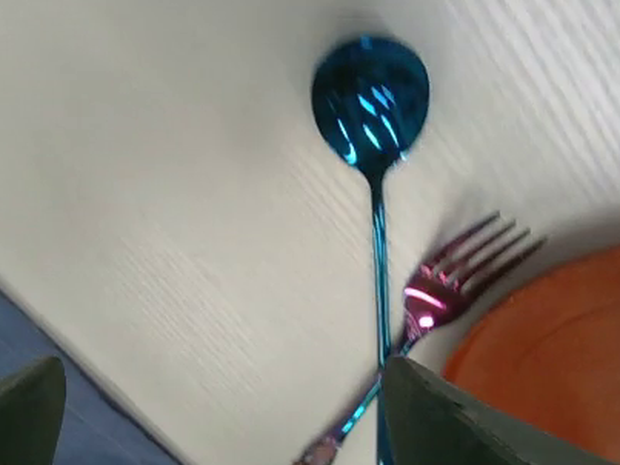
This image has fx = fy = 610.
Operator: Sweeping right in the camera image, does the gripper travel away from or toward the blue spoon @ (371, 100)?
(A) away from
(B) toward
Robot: (B) toward
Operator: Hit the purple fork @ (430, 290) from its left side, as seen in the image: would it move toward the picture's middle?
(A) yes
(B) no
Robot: (B) no
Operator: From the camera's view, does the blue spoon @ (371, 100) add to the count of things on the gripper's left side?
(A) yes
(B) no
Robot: (B) no
